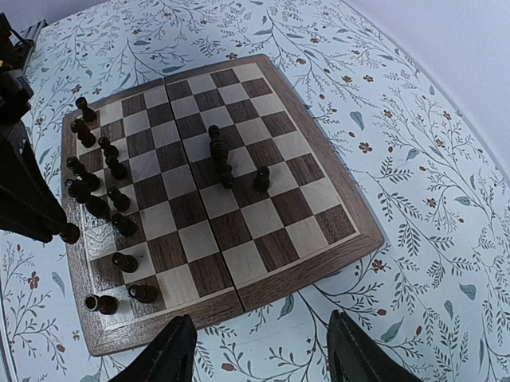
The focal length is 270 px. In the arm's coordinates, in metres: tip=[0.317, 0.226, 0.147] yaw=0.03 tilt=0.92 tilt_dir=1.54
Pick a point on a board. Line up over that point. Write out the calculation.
Board: pixel (221, 252)
Spot straight below the gripper: (248, 322)
Error right in the image ≈ -0.022 m
Error up in the image ≈ 0.058 m
Image right, in the arm's axes = (cos(yaw), sin(yaw)) = (cos(0.03), sin(0.03)) = (1.000, 0.030)
Image up, in the arm's axes = (-sin(yaw), cos(yaw)) = (-0.030, 1.000)
Move = error right × image right + error up × image up = -0.022 × (1.000, 0.030) + 0.058 × (-0.030, 1.000) = (-0.024, 0.057) m
New position = tip + move = (0.317, 0.226) + (-0.024, 0.057) = (0.293, 0.283) m
Length of the move = √((-0.024)² + 0.057²) = 0.062 m
Already lined up (within 0.02 m)? 0.062 ≥ 0.02, so no
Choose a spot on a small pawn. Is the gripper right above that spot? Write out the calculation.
Small pawn: pixel (88, 111)
Spot straight below the gripper: (248, 322)
Error right in the image ≈ -0.190 m
Error up in the image ≈ 0.212 m
Image right, in the arm's axes = (cos(yaw), sin(yaw)) = (cos(0.03), sin(0.03)) = (1.000, 0.030)
Image up, in the arm's axes = (-sin(yaw), cos(yaw)) = (-0.030, 1.000)
Move = error right × image right + error up × image up = -0.190 × (1.000, 0.030) + 0.212 × (-0.030, 1.000) = (-0.196, 0.206) m
New position = tip + move = (0.317, 0.226) + (-0.196, 0.206) = (0.121, 0.432) m
Length of the move = √((-0.196)² + 0.206²) = 0.284 m
Lined up (within 0.02 m)? 0.284 ≥ 0.02, so no
